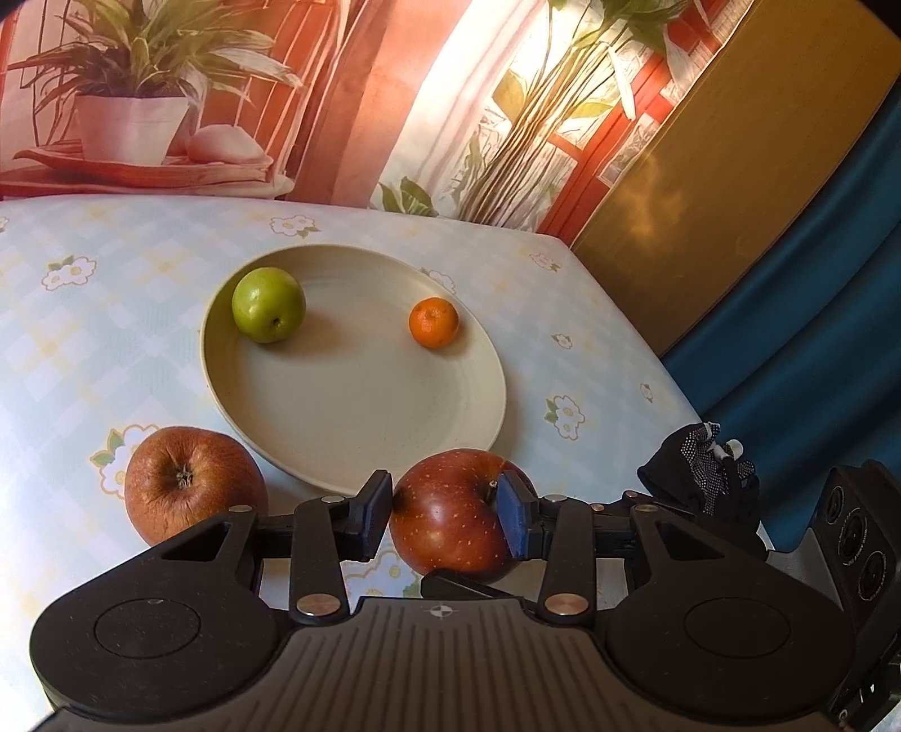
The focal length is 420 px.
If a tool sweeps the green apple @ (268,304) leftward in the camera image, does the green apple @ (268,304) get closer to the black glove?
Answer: no
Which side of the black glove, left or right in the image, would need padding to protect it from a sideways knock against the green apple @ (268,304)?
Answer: left
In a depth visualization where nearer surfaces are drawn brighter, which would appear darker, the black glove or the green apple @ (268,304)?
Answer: the black glove
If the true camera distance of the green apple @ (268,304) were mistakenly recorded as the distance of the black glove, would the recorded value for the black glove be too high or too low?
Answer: too low
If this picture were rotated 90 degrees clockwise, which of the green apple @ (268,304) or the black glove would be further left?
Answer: the black glove
